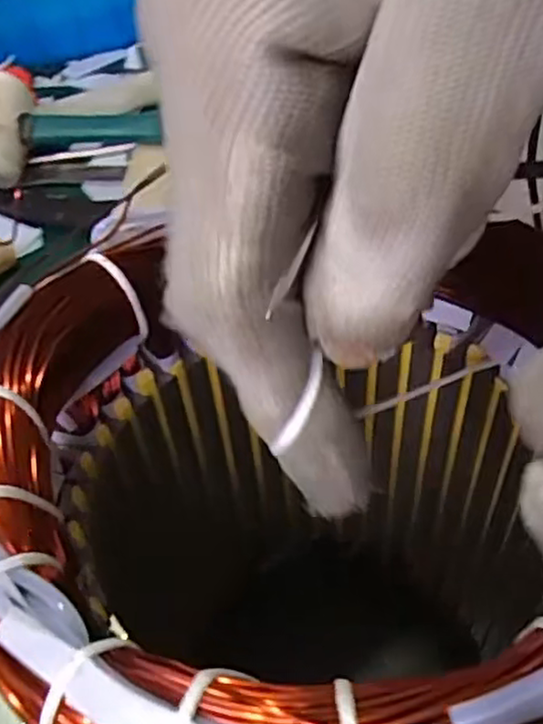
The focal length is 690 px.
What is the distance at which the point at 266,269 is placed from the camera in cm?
10.8

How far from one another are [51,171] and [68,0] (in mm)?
178

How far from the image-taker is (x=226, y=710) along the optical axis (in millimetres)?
81

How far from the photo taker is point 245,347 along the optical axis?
113 millimetres

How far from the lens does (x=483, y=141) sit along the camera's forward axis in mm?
101

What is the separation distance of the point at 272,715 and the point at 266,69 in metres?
0.08

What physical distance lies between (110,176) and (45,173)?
5.2 cm

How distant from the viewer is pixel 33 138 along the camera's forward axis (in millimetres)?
511

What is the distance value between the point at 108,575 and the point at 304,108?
0.617 ft

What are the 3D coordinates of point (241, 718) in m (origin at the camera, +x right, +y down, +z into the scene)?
(-0.004, 0.045, 0.080)

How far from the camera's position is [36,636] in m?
0.09

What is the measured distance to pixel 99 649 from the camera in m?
0.09

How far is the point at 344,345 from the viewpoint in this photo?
11.4cm

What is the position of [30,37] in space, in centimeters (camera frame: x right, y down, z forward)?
(-20.2, -26.6, 64.1)

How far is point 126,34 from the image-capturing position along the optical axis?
669mm

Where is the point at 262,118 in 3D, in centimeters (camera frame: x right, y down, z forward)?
(-0.1, -3.3, 10.3)
